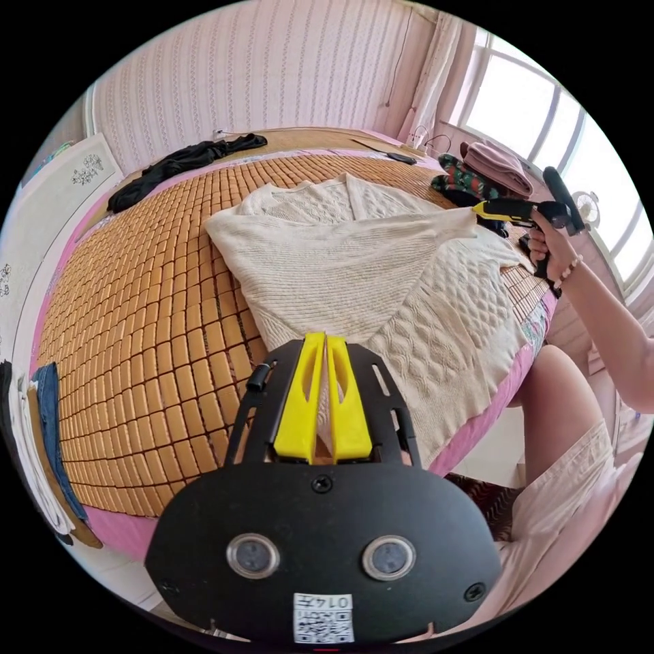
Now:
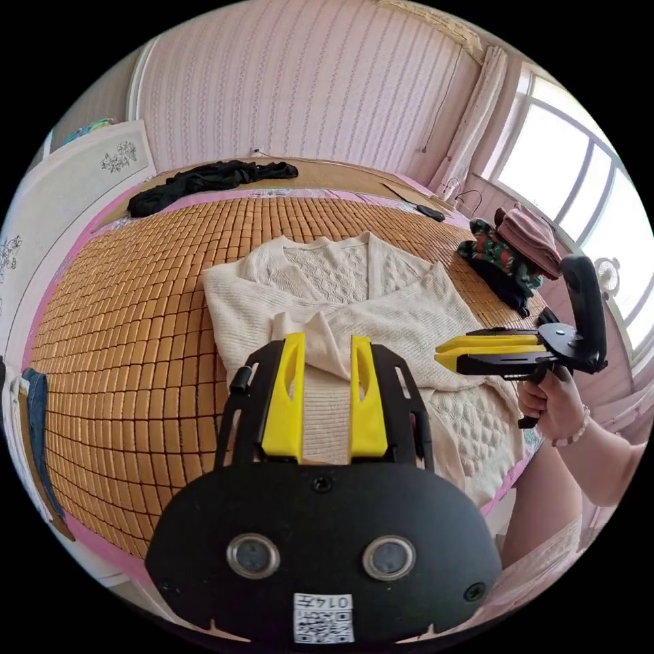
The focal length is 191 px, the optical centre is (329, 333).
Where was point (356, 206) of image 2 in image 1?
[329, 158]
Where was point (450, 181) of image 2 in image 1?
[418, 129]
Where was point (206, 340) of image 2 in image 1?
[218, 265]
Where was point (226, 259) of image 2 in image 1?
[222, 209]
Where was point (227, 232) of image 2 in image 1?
[216, 193]
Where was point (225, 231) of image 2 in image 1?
[213, 193]
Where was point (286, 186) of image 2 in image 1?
[259, 153]
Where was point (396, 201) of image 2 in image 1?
[367, 152]
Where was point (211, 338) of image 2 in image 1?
[223, 262]
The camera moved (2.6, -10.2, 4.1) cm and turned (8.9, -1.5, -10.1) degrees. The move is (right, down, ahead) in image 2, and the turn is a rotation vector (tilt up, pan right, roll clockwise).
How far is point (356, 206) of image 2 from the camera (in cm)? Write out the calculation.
Same point in image 1: (329, 158)
Lens distortion: too large to triangulate
Depth ≈ 60.7 cm
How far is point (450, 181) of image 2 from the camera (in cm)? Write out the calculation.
Same point in image 1: (418, 129)
Lens distortion: too large to triangulate
Depth ≈ 126.6 cm
